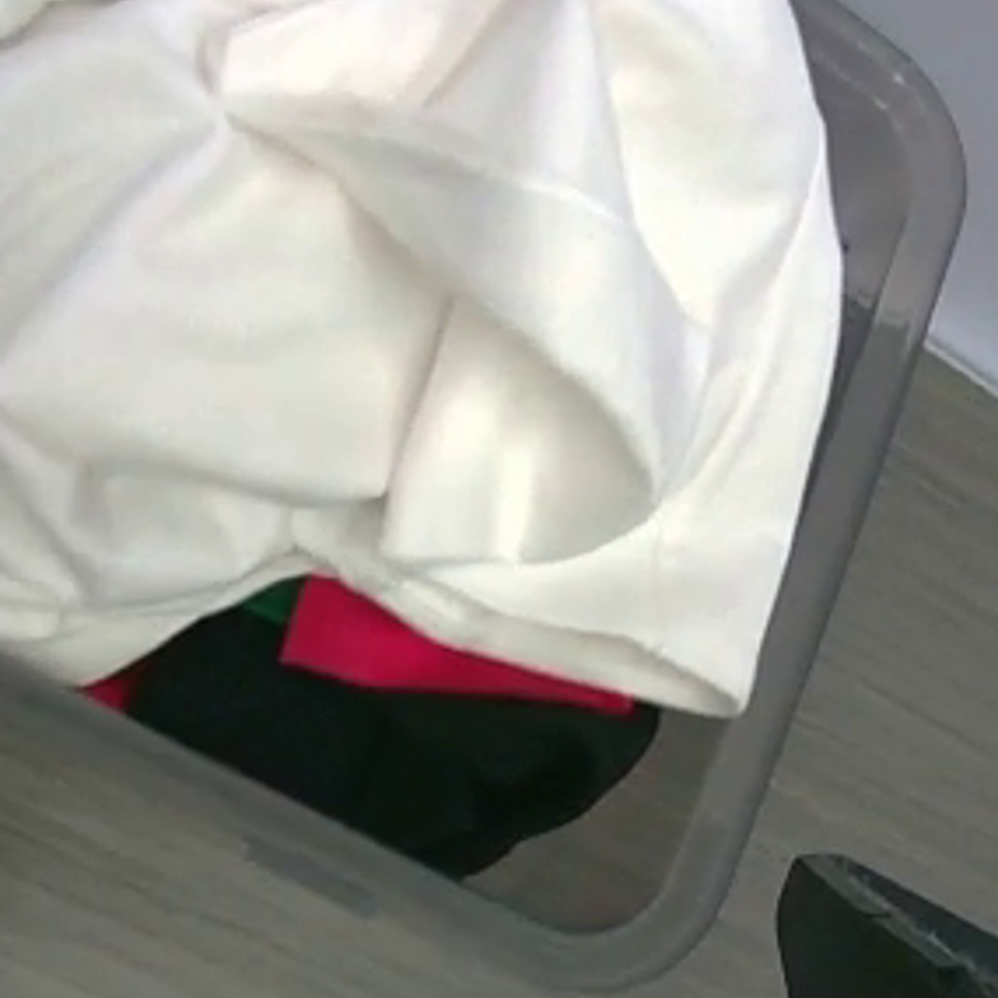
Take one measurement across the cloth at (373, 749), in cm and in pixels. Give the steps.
True span ~ 12.6 cm
Opposite edges: (136, 692), (592, 802)
Span in pixels = sqrt((592 - 136)**2 + (802 - 692)**2) = 469 px
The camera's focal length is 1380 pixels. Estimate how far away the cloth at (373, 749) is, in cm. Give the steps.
Distance from the camera = focal length * true span / span in pixels = 1380 * 12.6 / 469 = 37.1 cm
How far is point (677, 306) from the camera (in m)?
0.29
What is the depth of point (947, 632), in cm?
51.1
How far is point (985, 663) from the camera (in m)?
0.52
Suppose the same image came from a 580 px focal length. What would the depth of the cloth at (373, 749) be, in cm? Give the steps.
Distance from the camera = focal length * true span / span in pixels = 580 * 12.6 / 469 = 15.6 cm
